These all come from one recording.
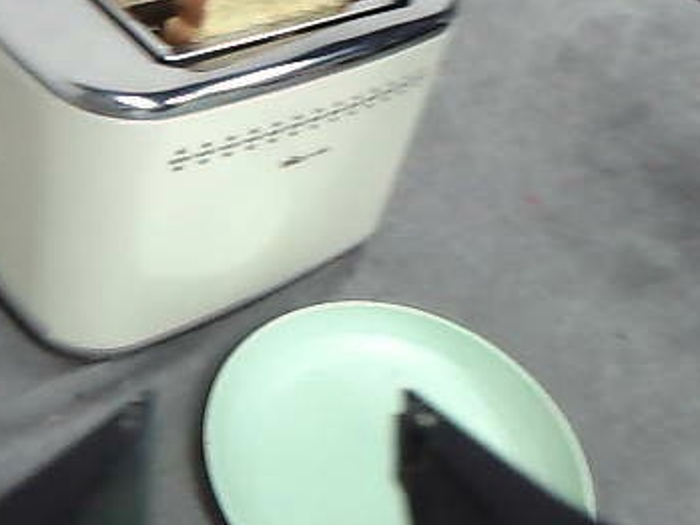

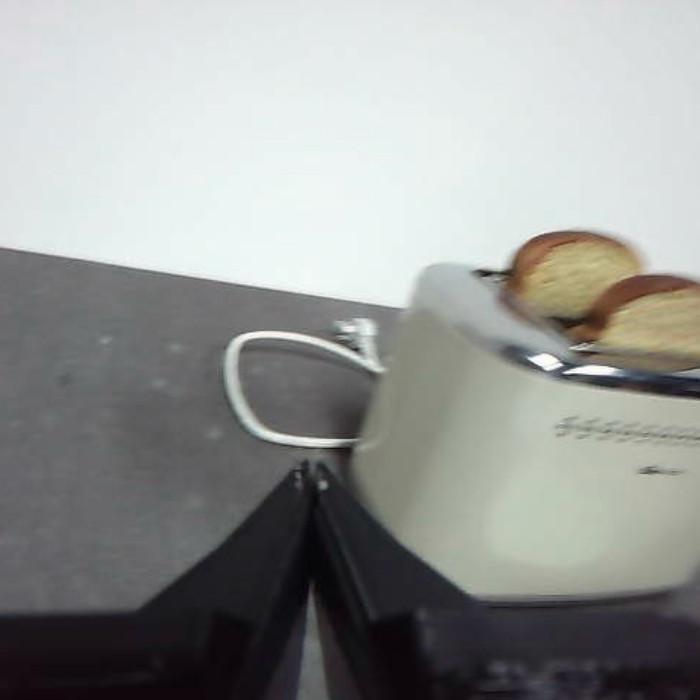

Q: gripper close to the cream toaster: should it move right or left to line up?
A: Right.
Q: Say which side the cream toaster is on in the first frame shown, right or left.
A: Left.
